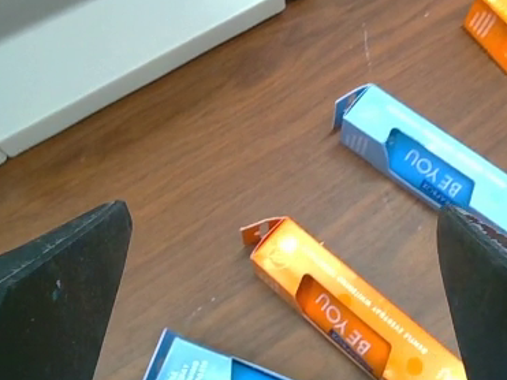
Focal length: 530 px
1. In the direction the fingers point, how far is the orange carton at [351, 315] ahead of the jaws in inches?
About 1.5 inches.
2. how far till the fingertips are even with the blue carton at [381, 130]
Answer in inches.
About 5.7 inches.
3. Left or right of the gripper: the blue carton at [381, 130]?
Right.
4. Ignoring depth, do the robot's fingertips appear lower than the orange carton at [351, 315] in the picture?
No.
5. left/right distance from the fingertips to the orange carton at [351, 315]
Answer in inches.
Right by 1.2 inches.
